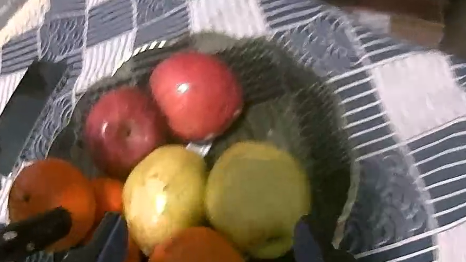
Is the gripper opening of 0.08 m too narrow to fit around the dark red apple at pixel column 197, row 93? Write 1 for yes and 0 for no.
0
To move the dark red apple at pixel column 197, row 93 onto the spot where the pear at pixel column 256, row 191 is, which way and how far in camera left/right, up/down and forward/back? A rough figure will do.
right 0.04 m, down 0.06 m and back 0.05 m
